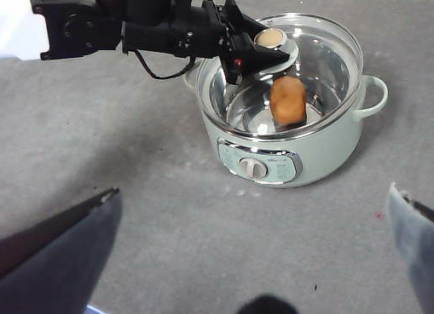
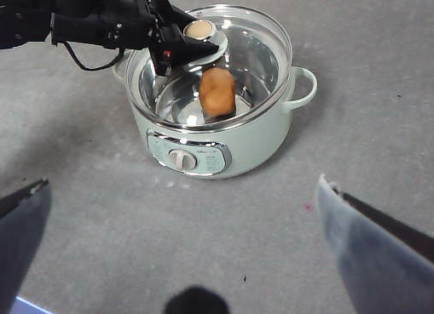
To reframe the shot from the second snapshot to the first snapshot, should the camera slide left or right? left
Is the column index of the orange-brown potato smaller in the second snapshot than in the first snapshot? yes
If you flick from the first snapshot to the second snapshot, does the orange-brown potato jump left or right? left
